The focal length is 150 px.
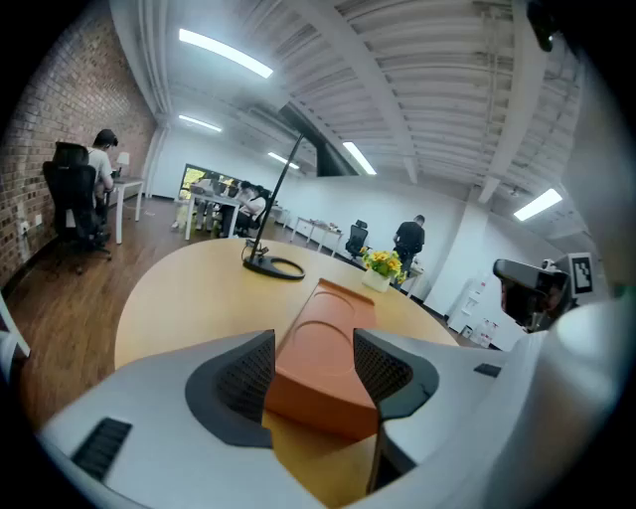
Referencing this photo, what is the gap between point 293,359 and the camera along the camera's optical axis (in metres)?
0.136

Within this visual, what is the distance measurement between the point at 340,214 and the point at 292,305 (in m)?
4.074

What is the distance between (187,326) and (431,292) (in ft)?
11.354

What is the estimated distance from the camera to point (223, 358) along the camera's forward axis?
59 millimetres

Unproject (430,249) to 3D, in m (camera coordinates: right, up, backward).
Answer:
(2.395, 0.064, -2.741)

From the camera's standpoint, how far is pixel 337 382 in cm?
12.5

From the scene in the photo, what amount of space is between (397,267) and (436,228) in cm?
308.7

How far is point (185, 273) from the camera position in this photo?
270 millimetres

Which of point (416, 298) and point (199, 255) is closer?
point (199, 255)

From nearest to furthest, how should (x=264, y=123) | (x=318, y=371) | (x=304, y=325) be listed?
(x=318, y=371) < (x=304, y=325) < (x=264, y=123)

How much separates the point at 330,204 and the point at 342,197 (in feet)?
1.412

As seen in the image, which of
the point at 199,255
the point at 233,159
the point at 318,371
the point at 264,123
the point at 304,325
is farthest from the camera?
the point at 233,159

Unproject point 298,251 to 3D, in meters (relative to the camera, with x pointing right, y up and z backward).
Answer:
(-0.102, 0.006, -0.788)

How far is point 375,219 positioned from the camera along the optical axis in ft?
11.639

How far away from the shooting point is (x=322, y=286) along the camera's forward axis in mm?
319

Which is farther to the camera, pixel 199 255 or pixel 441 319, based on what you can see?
pixel 441 319

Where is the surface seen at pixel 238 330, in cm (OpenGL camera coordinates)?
(-12.9, -12.8, -21.0)

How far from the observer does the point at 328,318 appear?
223 mm

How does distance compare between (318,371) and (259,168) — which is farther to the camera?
(259,168)

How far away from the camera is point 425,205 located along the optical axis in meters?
2.826

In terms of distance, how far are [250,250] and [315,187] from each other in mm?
4749

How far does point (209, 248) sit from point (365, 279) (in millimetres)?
638

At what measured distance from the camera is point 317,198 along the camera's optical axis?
4705 millimetres
